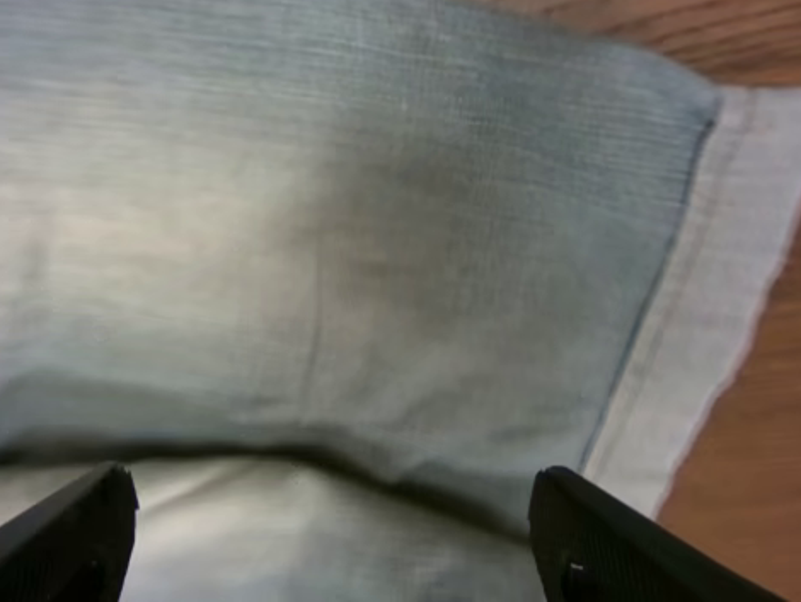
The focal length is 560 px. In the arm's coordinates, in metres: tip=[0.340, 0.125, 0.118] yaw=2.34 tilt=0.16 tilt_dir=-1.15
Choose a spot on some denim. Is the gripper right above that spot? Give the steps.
Denim: at (270, 219)
Where the gripper would land: (381, 264)
Gap right in the picture ~ -0.043 m
Gap up in the picture ~ 0.016 m
Picture right, in the arm's axes = (cos(yaw), sin(yaw)) = (cos(2.34), sin(2.34)) = (-0.696, 0.718)
Picture up, in the arm's axes = (-sin(yaw), cos(yaw)) = (-0.718, -0.696)
Move = gap right * picture right + gap up * picture up = -0.043 * (-0.696, 0.718) + 0.016 * (-0.718, -0.696) = (0.018, -0.042) m
Goal = tip + move = (0.340, 0.125) + (0.018, -0.042) = (0.358, 0.083) m
Distance to move = sqrt(0.018**2 + (-0.042)**2) = 0.046 m
Lined up (within 0.02 m)? 0.046 >= 0.02, so no
